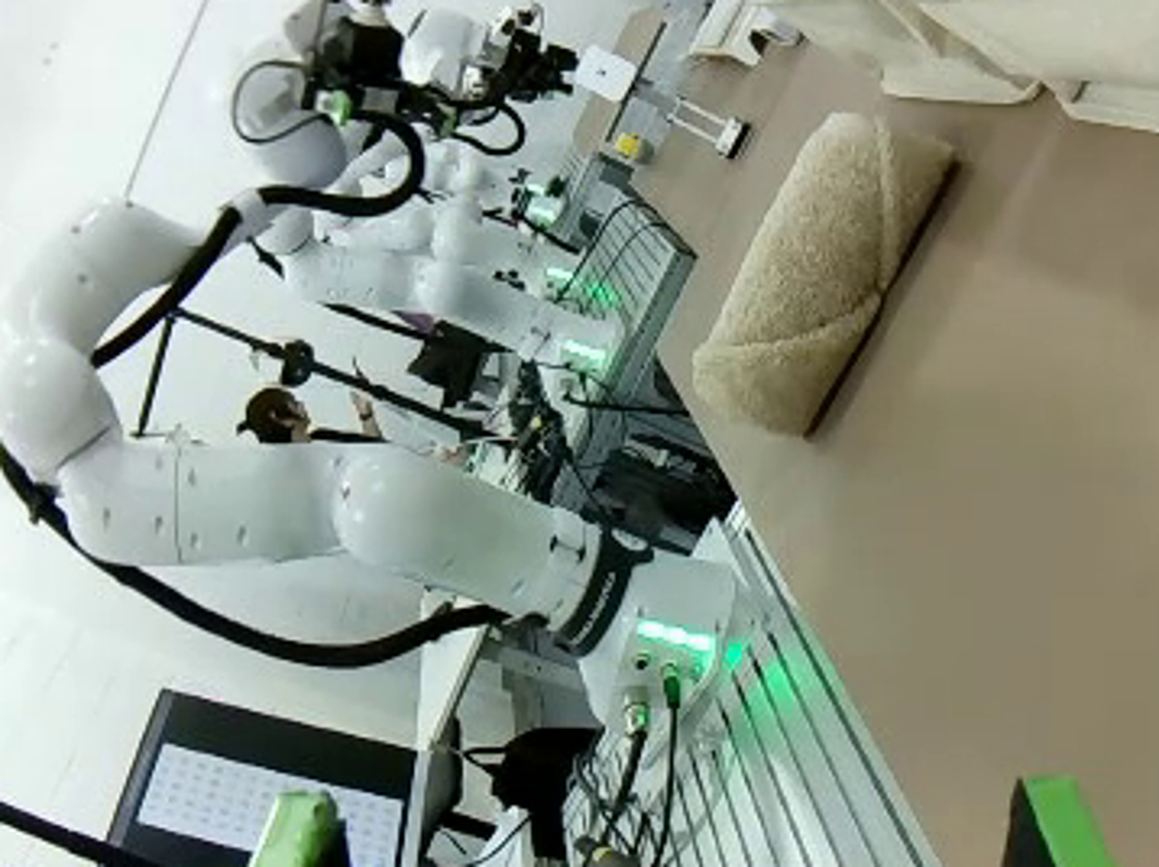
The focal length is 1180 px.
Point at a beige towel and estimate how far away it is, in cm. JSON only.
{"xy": [853, 205], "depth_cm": 69.6}
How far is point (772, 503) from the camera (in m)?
0.784
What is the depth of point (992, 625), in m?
0.499
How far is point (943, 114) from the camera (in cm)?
77.2
